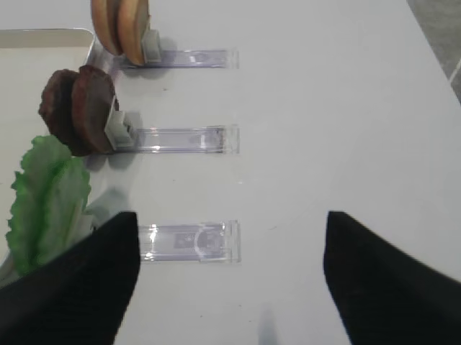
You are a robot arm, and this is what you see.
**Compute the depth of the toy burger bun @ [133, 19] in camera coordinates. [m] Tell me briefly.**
I'd say 0.415 meters.

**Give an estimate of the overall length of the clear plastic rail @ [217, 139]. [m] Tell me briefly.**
About 0.122 meters, I think.

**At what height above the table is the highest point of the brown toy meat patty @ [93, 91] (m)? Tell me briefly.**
Its top is 0.095 meters up.

